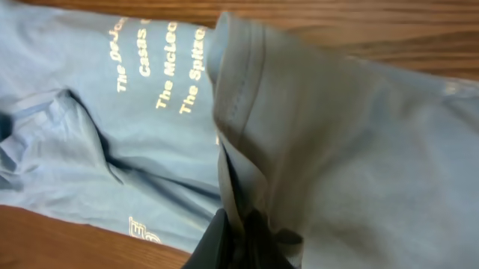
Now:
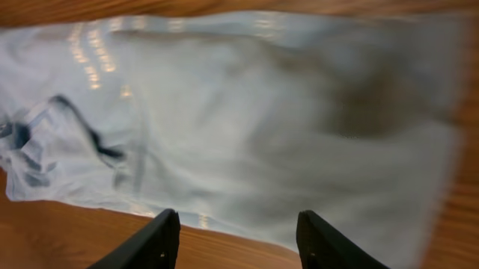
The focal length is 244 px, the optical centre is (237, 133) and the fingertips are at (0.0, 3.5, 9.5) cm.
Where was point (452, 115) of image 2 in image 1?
out of view
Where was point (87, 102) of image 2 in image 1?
[106, 105]
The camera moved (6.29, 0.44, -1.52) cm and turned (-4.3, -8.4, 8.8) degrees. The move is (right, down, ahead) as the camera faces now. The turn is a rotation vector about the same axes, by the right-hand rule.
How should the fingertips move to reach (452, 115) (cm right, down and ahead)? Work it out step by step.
Same point in image 1: out of view, so can't triangulate
Depth by eye ≈ 13.0 cm
Right of the camera ≈ 11.6 cm
Down from the camera ≈ -1.0 cm
From the fingertips = (right, down, depth) - fingertips = (11.6, -1.0, 13.0) - (0.0, 3.5, 9.5) = (11.6, -4.5, 3.5) cm
Would closing now pinch that exact spot? no
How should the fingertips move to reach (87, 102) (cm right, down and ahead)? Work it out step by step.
Same point in image 1: (106, 105)
Lens distortion: small
Without the rotation = (106, 105) rotated by (4.3, 8.4, -8.8) degrees = (144, 105)
Parallax in x = 144 - 87 = 57 px
Pixels from centre = 144 - 237 = -93 px
Depth = (focal length × move right - pixels from centre × move ahead) / parallax = (244 × 6.29 - (-93) × (-1.52)) / 57 = (1534.76 - 141.36) / 57 = 1393.4 / 57 = 24.4 cm
Right of the camera = (x - centre x) × depth / focal length = (87 - 237) × 24.4 / 244 = -15.0 cm
Down from the camera = (y - centre y) × depth / focal length = (102 - 133) × 24.4 / 244 = -3.1 cm
From the fingertips = (right, down, depth) - fingertips = (-15.0, -3.1, 24.4) - (0.0, 3.5, 9.5) = (-15.0, -6.6, 14.9) cm
Would closing now pinch that exact spot? no
